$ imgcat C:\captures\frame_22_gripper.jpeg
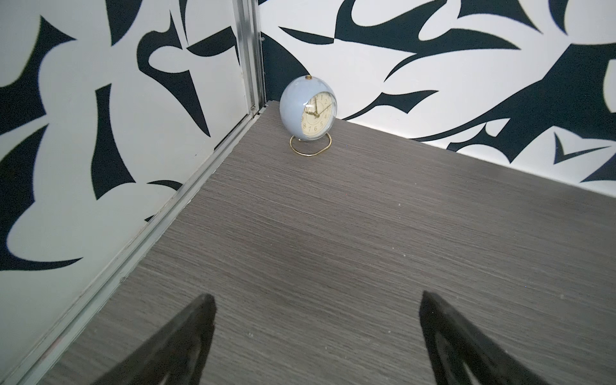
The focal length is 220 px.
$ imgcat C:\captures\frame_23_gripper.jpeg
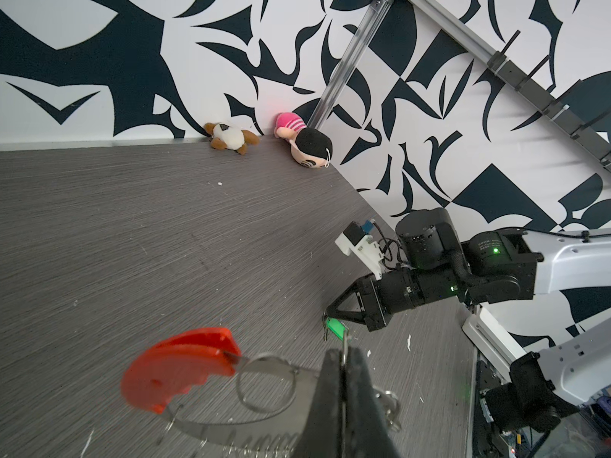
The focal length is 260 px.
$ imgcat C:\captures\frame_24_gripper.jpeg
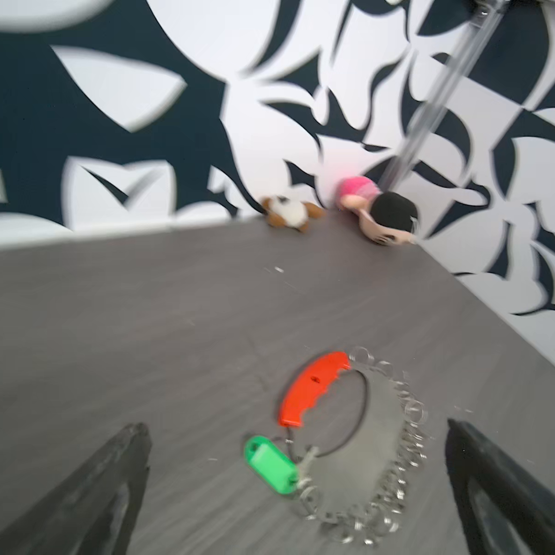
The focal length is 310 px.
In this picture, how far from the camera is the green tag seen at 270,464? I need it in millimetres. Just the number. 257
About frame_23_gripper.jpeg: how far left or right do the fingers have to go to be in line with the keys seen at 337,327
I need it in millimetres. left: 4
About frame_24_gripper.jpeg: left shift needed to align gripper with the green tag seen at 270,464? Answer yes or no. Yes
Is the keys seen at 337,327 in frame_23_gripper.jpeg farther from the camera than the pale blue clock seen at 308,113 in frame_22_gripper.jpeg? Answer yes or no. Yes
